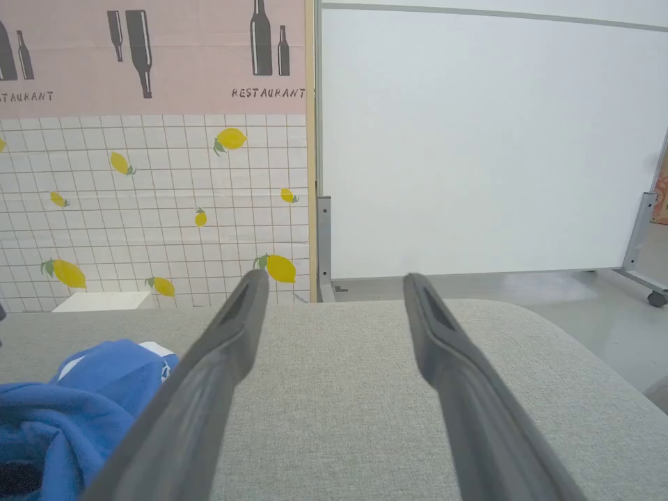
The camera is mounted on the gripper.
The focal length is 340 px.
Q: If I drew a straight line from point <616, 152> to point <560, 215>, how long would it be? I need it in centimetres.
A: 24.9
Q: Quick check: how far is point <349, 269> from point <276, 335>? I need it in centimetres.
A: 77.9
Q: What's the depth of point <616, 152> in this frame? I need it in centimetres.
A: 109.0
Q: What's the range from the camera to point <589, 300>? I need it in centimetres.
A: 115.1
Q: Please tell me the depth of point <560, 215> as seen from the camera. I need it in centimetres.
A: 115.7
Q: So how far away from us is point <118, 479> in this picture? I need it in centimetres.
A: 5.1
